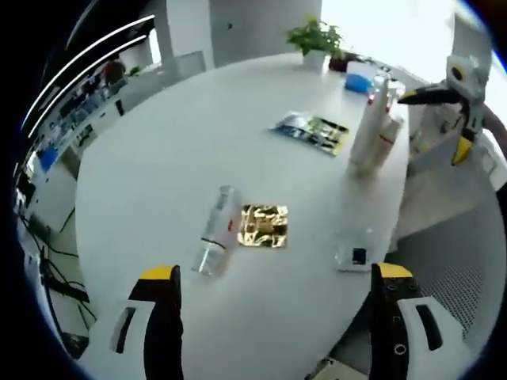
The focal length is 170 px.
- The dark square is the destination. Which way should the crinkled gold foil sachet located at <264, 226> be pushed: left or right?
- right
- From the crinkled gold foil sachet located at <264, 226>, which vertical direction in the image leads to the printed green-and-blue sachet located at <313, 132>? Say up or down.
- up
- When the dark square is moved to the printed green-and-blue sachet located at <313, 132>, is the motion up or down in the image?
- up
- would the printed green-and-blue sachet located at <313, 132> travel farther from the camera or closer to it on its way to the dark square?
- closer
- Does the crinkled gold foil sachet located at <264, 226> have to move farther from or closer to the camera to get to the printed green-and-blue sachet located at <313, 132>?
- farther
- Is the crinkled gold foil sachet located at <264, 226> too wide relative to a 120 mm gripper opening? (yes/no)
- no
